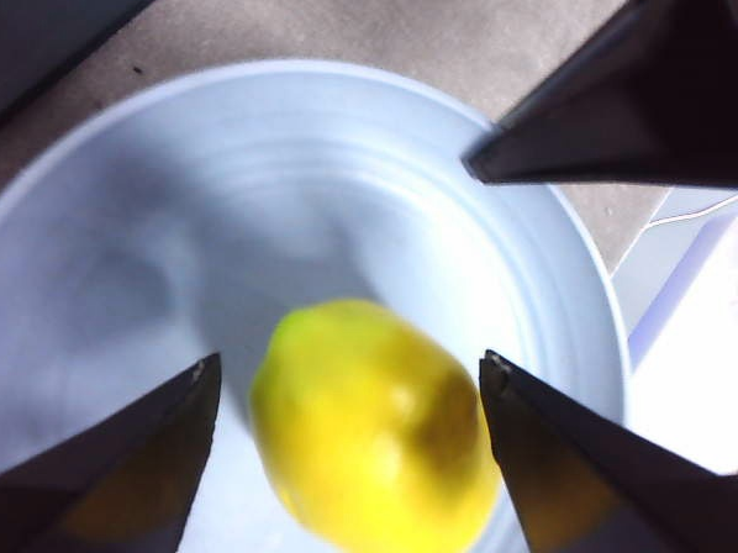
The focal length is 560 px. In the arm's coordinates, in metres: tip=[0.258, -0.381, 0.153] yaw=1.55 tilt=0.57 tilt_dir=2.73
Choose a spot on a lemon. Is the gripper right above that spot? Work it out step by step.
Lemon: pixel (374, 422)
Going straight down, the gripper lands at: (352, 370)
Offset right in the picture ≈ 0.002 m
Offset up in the picture ≈ -0.011 m
Picture right, in the arm's axes = (cos(yaw), sin(yaw)) = (cos(1.55), sin(1.55)) = (0.021, 1.000)
Picture up, in the arm's axes = (-sin(yaw), cos(yaw)) = (-1.000, 0.021)
Move = offset right × picture right + offset up × picture up = 0.002 × (0.021, 1.000) + (-0.011) × (-1.000, 0.021) = (0.011, 0.002) m
Goal = tip + move = (0.258, -0.381) + (0.011, 0.002) = (0.269, -0.379) m
Distance to move = √(0.011² + 0.002²) = 0.011 m
Lined up (within 0.02 m)? 0.011 < 0.02, so yes
